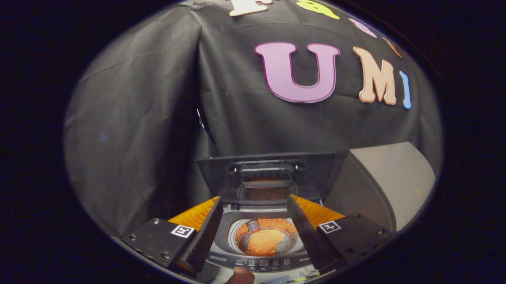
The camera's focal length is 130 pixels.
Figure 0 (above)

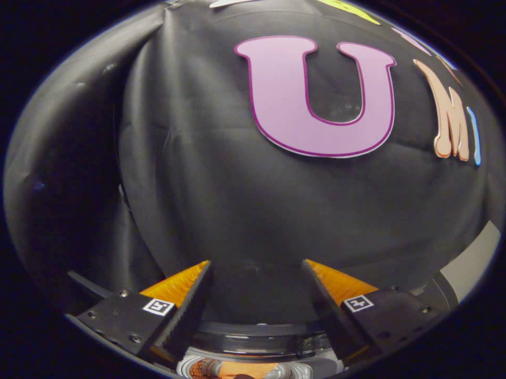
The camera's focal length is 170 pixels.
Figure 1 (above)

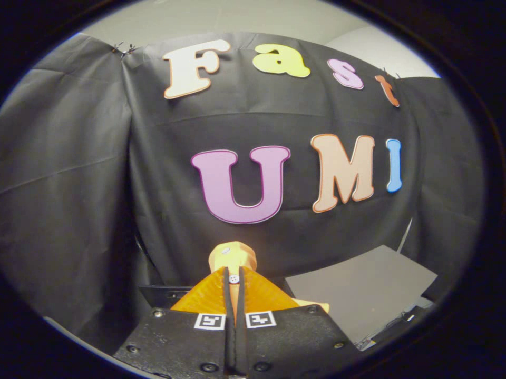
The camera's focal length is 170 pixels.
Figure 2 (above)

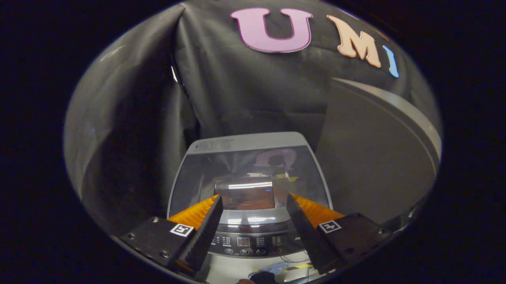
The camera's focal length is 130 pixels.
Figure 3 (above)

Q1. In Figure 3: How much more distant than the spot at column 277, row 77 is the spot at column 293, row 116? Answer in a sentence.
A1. Seen from the camera, the spot at column 293, row 116 lies further off than the spot at column 277, row 77 by about 6.2 cm.

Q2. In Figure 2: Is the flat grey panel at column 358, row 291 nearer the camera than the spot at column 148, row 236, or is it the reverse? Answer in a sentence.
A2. Between the flat grey panel at column 358, row 291 and the spot at column 148, row 236, the one more in the foreground is the flat grey panel at column 358, row 291.

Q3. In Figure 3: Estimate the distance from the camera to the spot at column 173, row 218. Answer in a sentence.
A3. The distance between the lens and the spot at column 173, row 218 is 7.7 cm.

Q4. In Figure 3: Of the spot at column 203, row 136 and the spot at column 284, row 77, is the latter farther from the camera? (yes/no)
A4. no

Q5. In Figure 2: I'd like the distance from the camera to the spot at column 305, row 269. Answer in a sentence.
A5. The camera depth at the spot at column 305, row 269 is 64.7 cm.

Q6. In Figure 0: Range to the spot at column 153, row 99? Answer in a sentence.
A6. In camera coordinates, the spot at column 153, row 99 has a depth of 21.5 cm.

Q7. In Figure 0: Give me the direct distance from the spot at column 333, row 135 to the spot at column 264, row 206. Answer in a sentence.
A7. The distance of the spot at column 333, row 135 from the spot at column 264, row 206 is about 44.0 cm.

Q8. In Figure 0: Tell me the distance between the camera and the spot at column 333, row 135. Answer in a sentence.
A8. The distance between the lens and the spot at column 333, row 135 is 50.3 cm.

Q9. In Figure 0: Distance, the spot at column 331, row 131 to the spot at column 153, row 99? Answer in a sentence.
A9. The spot at column 153, row 99 lies at a distance from the spot at column 331, row 131 of about 64.1 cm.

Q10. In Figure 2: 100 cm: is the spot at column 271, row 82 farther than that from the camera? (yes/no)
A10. no

